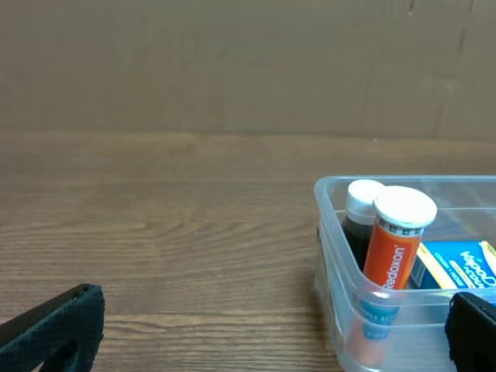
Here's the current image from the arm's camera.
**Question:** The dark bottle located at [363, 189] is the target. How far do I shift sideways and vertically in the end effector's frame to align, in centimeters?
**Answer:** Move 6.3 centimeters right and 4.7 centimeters down.

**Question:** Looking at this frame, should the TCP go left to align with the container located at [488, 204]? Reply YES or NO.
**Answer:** NO

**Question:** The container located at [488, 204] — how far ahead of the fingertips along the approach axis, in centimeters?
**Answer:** The container located at [488, 204]: 21.8 centimeters.

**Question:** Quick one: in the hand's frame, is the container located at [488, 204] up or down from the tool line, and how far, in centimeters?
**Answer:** It's 9.6 centimeters down.

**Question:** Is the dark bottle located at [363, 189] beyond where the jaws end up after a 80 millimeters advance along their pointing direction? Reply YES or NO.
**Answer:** YES

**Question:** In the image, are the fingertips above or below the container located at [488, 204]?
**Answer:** In the image, the fingertips are below the container located at [488, 204].

